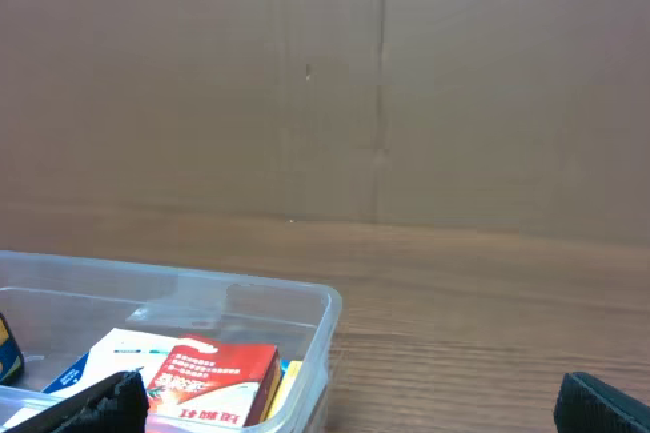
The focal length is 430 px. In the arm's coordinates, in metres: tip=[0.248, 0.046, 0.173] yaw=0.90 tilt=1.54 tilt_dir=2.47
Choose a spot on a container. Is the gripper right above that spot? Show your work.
Container: pixel (65, 297)
Where the gripper would land: below the picture
Gap right in the picture ≈ -0.238 m
Gap up in the picture ≈ 0.230 m
Picture right, in the arm's axes = (cos(yaw), sin(yaw)) = (cos(0.90), sin(0.90)) = (0.622, 0.783)
Picture up, in the arm's axes = (-sin(yaw), cos(yaw)) = (-0.783, 0.622)
Move = gap right × picture right + gap up × picture up = -0.238 × (0.622, 0.783) + 0.230 × (-0.783, 0.622) = (-0.328, -0.043) m
New position = tip + move = (0.248, 0.046) + (-0.328, -0.043) = (-0.080, 0.003) m
Length of the move = √((-0.328)² + (-0.043)²) = 0.331 m
Lined up (within 0.02 m)? 0.331 ≥ 0.02, so no
